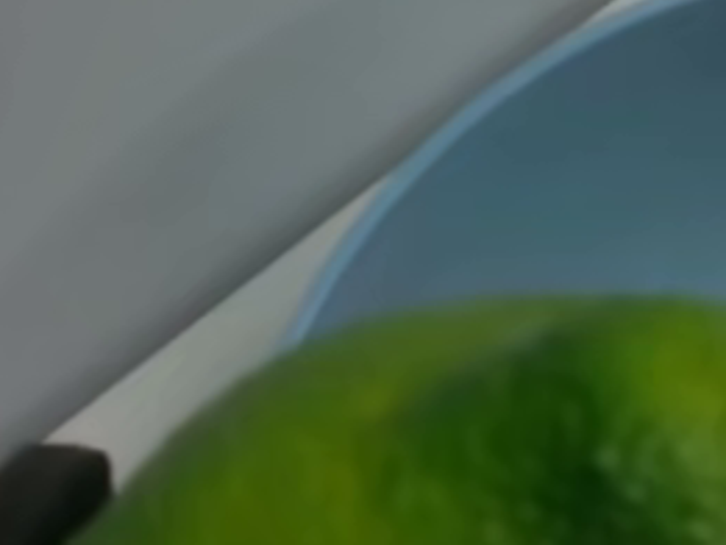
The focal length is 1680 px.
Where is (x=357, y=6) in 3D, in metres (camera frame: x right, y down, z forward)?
(-0.001, -0.059, 0.372)

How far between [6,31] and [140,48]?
0.03 metres

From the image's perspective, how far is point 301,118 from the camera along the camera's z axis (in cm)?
38.7

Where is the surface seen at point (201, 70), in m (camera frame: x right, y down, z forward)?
(-0.034, -0.042, 0.356)

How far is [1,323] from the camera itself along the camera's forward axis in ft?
1.23

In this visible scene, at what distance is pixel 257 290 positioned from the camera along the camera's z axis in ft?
1.26

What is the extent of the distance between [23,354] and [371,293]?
0.391 feet

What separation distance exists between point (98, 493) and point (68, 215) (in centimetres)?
25.1

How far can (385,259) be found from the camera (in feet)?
0.98

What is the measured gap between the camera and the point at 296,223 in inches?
16.15

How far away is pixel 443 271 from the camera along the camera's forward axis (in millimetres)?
313

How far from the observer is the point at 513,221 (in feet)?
1.05

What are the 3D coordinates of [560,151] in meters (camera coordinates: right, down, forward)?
(0.037, -0.023, 0.315)

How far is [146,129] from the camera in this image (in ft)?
1.18

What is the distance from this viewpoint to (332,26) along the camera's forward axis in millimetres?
371

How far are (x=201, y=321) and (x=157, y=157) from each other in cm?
4.2
